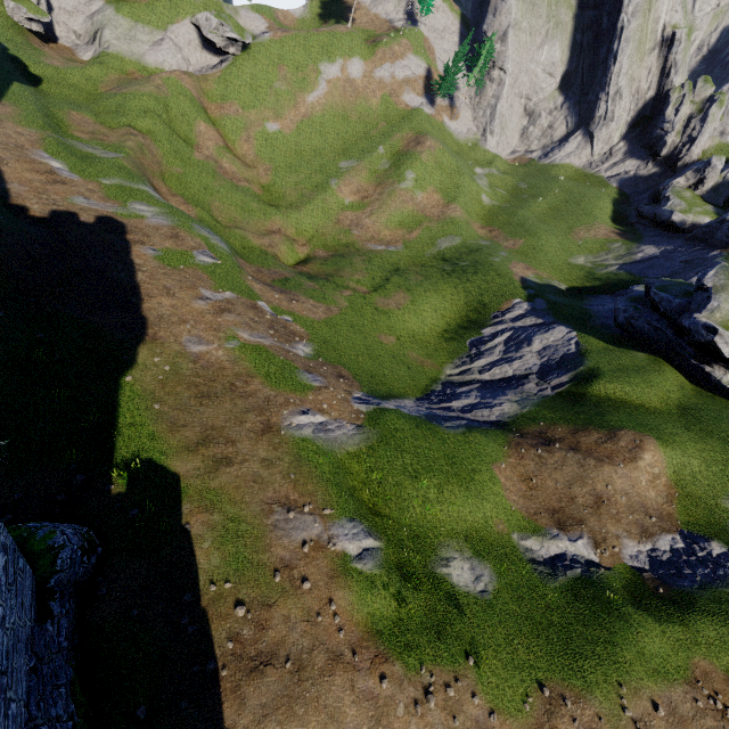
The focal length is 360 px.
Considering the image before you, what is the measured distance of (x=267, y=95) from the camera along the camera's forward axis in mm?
51344

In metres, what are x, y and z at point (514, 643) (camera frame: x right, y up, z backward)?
(5.85, -10.87, -14.23)

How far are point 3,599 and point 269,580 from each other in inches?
313

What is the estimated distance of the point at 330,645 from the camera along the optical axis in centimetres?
1216

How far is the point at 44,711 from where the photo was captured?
25.1 feet

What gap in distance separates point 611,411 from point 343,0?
79136mm

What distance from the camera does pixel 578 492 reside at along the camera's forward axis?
20922 millimetres

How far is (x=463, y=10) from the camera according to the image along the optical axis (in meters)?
74.6

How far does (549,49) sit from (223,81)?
54.8 m

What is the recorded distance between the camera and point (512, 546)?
17891 mm

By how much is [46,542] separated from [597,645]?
63.5 ft

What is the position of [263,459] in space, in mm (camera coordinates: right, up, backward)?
(-4693, -4428, -16969)

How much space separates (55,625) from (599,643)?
1848cm

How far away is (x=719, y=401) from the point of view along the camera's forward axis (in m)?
26.0

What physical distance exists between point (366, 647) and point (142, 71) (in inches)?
2513

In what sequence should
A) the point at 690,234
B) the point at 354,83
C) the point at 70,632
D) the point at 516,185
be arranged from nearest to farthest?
the point at 70,632 < the point at 690,234 < the point at 354,83 < the point at 516,185

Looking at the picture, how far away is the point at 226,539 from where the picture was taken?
13.7 meters

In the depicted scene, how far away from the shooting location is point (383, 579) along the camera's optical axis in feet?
47.8

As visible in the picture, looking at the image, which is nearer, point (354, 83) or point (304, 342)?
point (304, 342)

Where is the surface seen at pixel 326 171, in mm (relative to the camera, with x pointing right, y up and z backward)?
(-5378, 27213, -51375)

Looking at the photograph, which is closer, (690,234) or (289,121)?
(690,234)

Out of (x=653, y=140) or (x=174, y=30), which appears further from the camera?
(x=653, y=140)

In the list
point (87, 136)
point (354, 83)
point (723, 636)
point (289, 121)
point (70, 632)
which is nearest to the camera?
point (70, 632)
